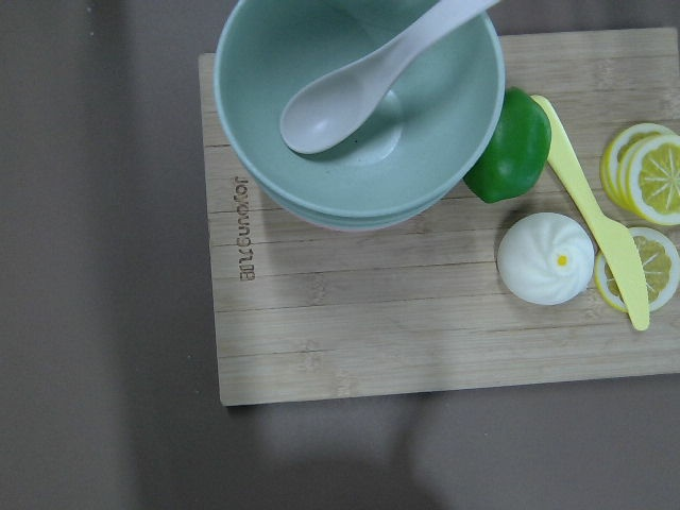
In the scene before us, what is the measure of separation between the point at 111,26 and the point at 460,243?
0.29m

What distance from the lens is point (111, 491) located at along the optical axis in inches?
13.60

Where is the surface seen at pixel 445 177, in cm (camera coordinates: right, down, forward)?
(4.8, -3.5, 22.5)

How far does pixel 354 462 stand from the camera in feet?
1.14

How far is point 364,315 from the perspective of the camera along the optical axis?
33.1 cm

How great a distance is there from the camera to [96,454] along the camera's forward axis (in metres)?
0.34

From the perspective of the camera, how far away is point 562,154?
32.9 centimetres

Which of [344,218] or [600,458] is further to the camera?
[600,458]

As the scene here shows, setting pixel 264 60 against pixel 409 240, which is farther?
pixel 409 240

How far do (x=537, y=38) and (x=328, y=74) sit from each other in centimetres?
16.9

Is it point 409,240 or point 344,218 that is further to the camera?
point 409,240

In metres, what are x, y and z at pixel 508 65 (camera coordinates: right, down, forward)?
(0.115, -0.129, 0.337)

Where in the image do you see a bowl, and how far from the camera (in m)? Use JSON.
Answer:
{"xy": [448, 119], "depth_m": 0.259}

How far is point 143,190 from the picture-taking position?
344mm

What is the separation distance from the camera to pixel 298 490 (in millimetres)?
347

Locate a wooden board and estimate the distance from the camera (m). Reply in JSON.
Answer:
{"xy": [425, 318], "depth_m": 0.332}

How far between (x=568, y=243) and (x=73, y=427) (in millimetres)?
354

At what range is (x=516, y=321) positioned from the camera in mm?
333

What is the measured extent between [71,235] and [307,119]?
7.74 inches
